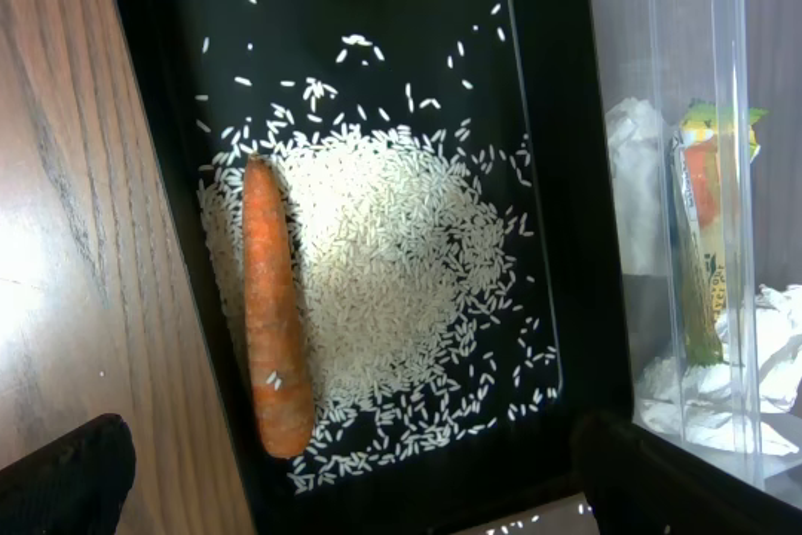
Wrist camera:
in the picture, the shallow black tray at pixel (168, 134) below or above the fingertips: above
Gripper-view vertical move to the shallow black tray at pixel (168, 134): up
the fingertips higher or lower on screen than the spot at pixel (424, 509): higher
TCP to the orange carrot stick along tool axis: 10.4cm
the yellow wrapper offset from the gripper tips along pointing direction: 15.2cm
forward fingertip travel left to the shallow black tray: 13.8cm
